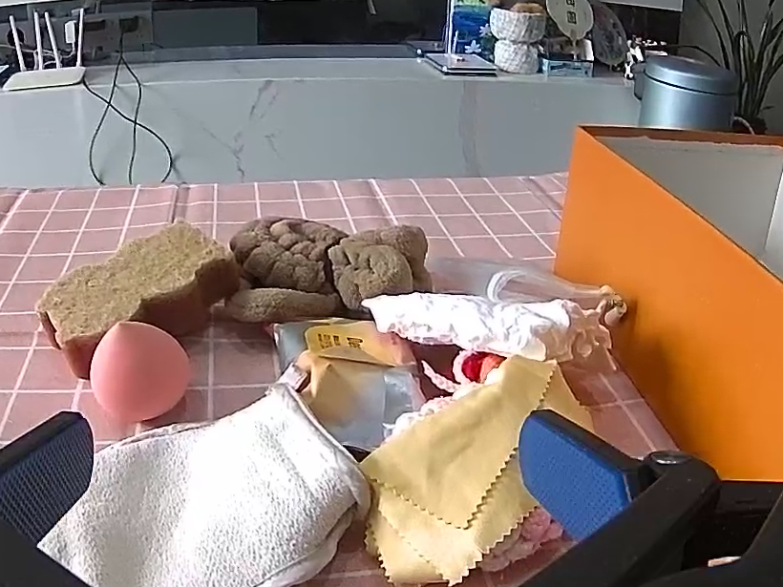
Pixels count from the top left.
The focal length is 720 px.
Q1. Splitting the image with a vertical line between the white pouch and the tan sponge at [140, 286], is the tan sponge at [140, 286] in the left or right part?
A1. left

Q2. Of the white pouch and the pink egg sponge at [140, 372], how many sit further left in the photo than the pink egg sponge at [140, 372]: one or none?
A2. none

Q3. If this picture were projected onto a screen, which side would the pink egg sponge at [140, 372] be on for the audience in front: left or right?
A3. left

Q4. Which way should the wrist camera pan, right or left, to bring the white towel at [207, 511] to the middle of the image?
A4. left

